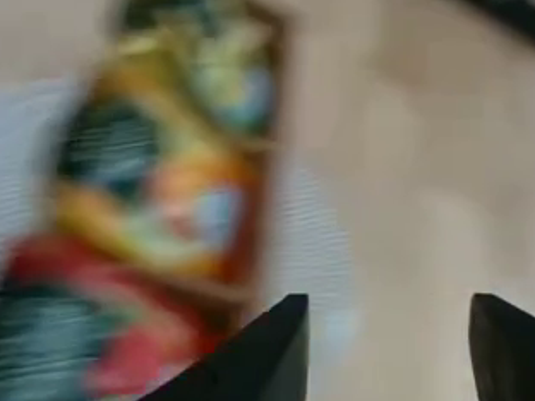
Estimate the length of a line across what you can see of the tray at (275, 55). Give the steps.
Actual size ≈ 7.6 cm
Edge pixels: (51, 180), (258, 271)
Size in pixels = √((258 - 51)² + (271 - 180)²) = 226 px
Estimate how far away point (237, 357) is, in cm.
7.5
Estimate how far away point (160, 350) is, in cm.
16.5
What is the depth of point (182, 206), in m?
0.20
